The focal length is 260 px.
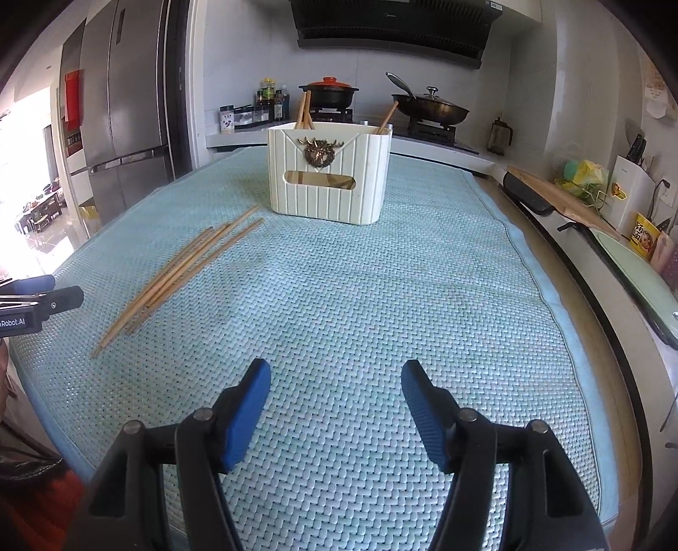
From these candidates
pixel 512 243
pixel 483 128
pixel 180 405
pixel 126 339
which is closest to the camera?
pixel 180 405

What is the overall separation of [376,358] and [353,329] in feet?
0.107

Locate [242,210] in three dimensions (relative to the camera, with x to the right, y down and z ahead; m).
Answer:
(-0.145, -0.129, 0.376)

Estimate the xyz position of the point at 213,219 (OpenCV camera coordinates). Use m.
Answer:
(-0.183, -0.111, 0.352)

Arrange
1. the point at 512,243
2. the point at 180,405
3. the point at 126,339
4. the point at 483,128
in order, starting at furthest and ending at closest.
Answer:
the point at 483,128, the point at 512,243, the point at 126,339, the point at 180,405

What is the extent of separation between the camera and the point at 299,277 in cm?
25.5

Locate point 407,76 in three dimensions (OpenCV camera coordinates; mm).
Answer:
(360, -1076, 919)

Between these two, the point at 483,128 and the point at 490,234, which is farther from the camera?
the point at 483,128

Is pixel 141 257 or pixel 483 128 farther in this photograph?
pixel 483 128

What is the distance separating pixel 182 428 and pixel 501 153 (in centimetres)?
141.6

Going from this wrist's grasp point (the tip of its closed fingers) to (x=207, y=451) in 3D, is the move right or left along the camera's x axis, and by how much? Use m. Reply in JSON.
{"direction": "left", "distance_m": 0.038}

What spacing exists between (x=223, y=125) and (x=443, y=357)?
3.480 feet

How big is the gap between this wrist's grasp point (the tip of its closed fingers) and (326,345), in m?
0.068

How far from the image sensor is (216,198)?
41.5cm

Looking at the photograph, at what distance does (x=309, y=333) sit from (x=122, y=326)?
0.185 metres

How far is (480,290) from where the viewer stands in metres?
0.256

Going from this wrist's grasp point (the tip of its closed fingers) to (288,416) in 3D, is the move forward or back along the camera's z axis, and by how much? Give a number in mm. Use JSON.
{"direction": "forward", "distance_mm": 22}

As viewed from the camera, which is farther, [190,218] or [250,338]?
[190,218]

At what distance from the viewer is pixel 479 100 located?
0.892 metres

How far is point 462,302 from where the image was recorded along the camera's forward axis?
0.239 meters

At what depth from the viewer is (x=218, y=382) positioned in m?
0.164

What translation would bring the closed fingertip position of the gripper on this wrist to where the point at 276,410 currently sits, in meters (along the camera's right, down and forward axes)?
(-0.039, 0.039, 0.025)

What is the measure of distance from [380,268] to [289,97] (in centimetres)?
133.1

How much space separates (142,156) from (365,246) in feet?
3.823

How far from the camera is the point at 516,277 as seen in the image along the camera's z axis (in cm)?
28.1

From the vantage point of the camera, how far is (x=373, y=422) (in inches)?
5.94

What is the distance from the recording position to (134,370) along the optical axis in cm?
15.7
